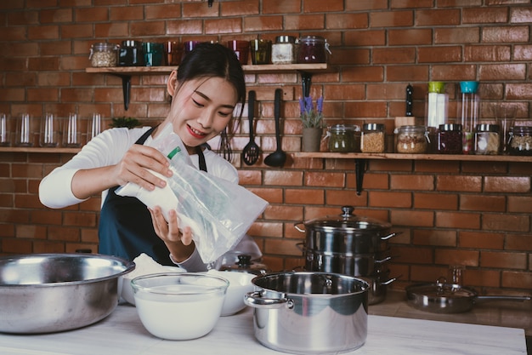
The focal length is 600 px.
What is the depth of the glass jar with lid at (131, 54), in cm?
282.2
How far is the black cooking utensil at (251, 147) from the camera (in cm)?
282.8
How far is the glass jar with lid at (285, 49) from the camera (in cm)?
260.7
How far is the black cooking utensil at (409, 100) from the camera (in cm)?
257.0
